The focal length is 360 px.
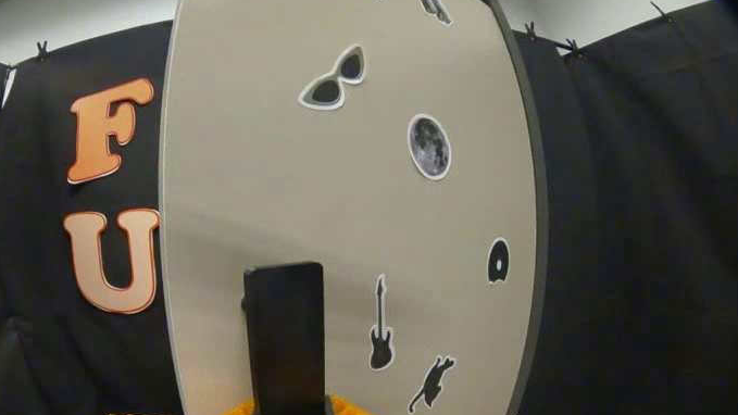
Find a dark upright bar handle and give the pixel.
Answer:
(285, 368)

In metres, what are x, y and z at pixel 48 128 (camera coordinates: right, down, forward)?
(-0.858, -0.301, 0.672)

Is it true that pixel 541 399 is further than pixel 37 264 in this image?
Yes

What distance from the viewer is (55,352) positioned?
591 mm

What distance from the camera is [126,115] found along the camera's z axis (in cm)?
71.2

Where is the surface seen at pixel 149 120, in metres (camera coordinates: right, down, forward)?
(-0.508, -0.263, 0.719)

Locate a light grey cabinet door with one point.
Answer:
(285, 195)

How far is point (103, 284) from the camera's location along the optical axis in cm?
65.8

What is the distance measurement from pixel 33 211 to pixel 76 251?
212 millimetres

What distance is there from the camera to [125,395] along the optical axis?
63.1 centimetres

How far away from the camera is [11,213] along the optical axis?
2.017 feet

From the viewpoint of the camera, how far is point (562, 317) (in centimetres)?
80.2

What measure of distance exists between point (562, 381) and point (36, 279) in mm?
1499

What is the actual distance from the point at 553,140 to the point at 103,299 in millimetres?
1229

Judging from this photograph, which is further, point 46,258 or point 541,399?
point 541,399

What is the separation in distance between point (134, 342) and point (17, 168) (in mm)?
681

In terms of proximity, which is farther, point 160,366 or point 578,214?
point 578,214

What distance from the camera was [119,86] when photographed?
2.358ft

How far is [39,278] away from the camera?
618 millimetres
